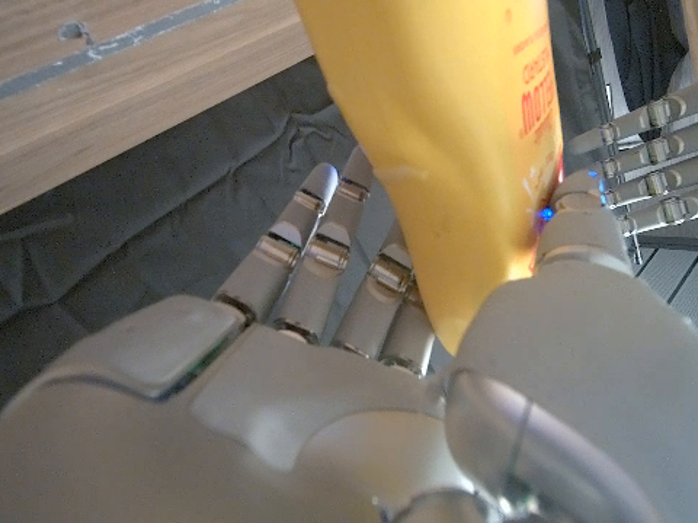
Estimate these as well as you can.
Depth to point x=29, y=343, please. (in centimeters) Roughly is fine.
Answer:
43 centimeters
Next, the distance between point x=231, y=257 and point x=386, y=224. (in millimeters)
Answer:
276 millimeters
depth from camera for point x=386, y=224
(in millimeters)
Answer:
611 millimeters
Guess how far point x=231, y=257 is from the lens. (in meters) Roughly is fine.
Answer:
0.51 meters
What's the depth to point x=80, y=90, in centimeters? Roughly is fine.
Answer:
24 centimeters
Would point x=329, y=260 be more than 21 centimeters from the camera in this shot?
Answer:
No
